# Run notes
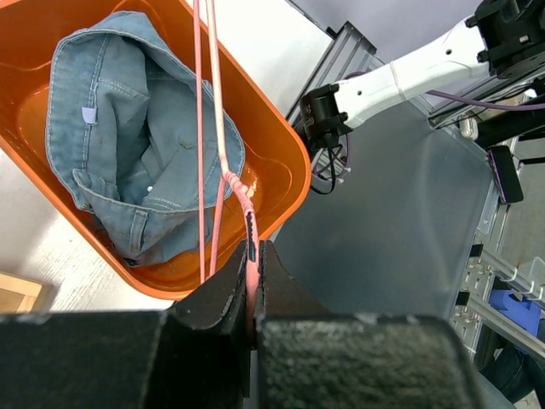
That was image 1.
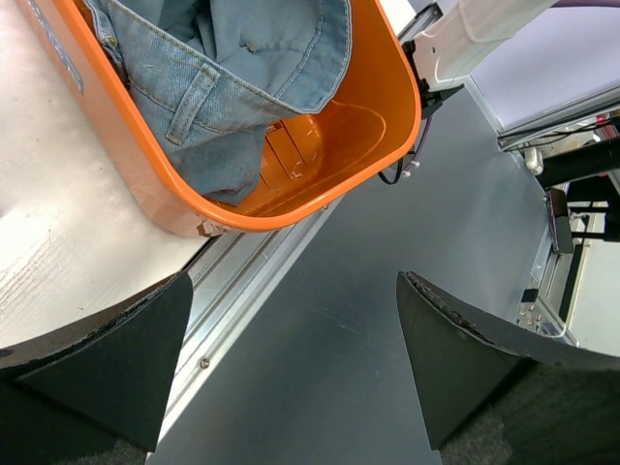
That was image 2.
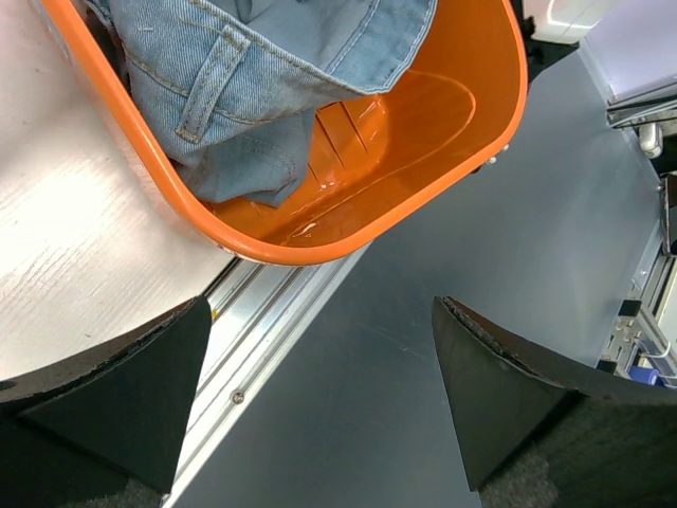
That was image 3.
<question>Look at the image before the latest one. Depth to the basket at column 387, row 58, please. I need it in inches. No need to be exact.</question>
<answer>15 inches.</answer>
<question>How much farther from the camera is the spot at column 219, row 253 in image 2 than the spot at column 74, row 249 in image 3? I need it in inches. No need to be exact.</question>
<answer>5 inches.</answer>
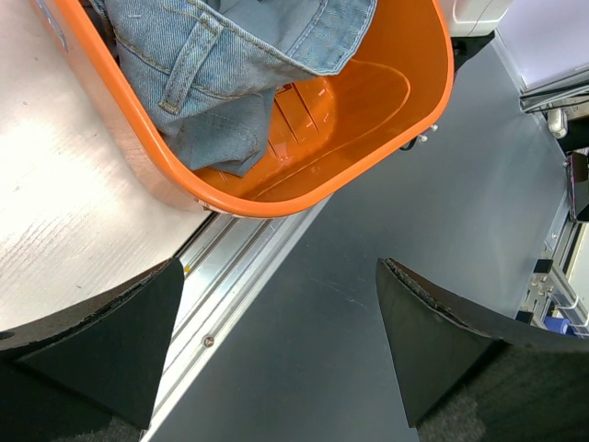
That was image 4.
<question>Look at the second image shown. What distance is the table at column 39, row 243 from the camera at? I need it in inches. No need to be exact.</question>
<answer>13 inches.</answer>
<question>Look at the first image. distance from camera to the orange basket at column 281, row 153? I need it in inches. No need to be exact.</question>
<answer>20 inches.</answer>
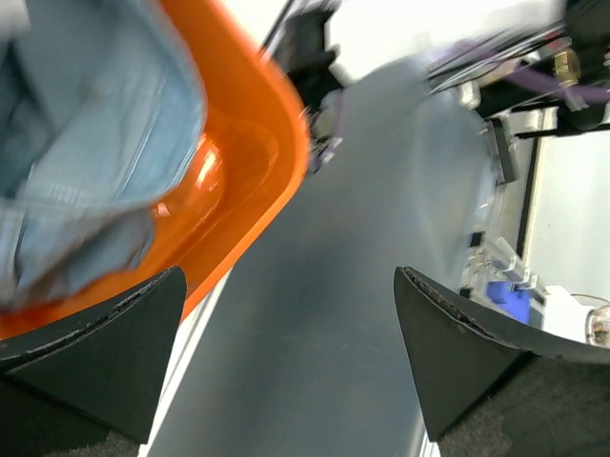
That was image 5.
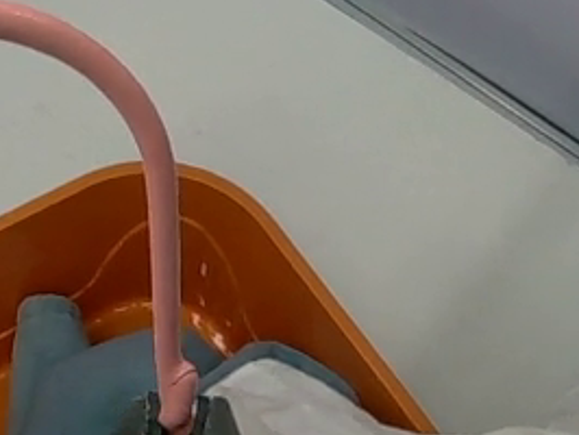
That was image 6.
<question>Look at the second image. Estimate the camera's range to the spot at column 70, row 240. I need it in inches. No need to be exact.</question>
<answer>14 inches.</answer>
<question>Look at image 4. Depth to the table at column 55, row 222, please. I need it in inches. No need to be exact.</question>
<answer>12 inches.</answer>
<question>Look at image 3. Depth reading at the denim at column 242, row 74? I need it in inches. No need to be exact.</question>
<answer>7 inches.</answer>
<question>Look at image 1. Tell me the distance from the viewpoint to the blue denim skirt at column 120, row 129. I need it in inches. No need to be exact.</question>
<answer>16 inches.</answer>
